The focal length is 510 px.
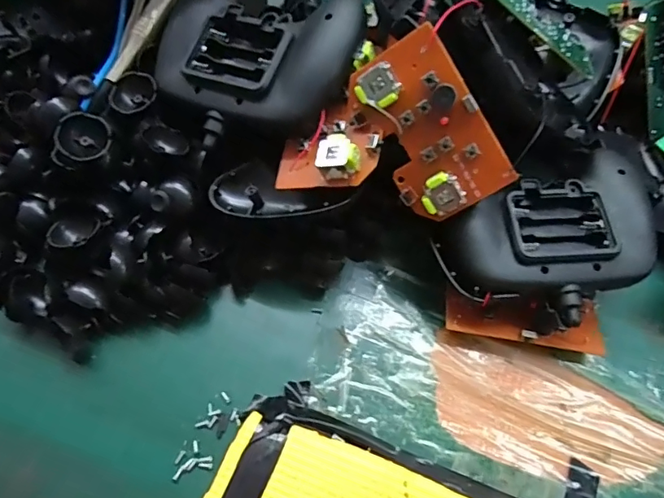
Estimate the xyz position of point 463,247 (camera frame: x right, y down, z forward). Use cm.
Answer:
(7.3, -0.1, 28.3)

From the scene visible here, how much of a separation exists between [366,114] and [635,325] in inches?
8.36

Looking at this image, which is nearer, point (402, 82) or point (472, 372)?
point (402, 82)

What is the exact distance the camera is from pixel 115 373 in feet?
0.945

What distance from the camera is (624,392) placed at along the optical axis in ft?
0.976

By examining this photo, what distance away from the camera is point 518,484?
269 mm

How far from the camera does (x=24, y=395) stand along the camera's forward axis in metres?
0.276

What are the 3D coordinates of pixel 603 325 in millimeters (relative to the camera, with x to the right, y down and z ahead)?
(168, 47, 315)

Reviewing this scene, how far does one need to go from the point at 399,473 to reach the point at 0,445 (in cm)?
20.6

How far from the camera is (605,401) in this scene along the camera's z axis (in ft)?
0.966

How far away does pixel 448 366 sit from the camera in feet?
0.979

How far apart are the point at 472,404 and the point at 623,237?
0.126 metres

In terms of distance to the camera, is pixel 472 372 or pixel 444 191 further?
pixel 472 372

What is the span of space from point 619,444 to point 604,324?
0.071m

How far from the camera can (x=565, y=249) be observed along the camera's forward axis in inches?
10.99

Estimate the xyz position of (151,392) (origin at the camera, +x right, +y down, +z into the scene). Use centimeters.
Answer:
(-10.0, 8.0, 28.3)

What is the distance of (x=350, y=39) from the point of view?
0.901 ft

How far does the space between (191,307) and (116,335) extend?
0.044 meters

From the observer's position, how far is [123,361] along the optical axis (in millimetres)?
291

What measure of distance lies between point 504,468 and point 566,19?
0.296m
